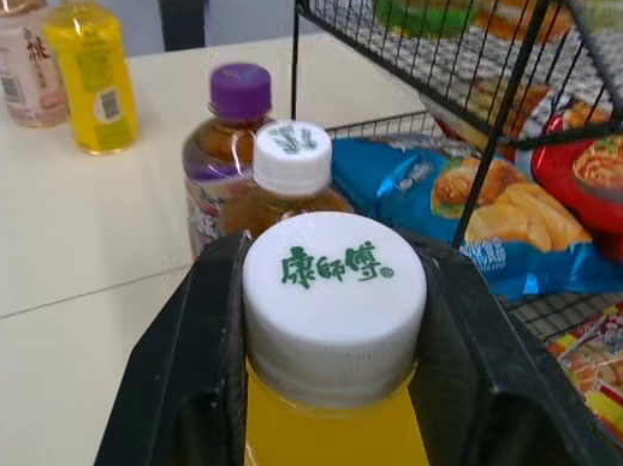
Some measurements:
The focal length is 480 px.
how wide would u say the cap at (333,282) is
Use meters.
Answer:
Maybe 0.028 m.
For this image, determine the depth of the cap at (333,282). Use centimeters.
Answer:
Close to 7.6 cm.
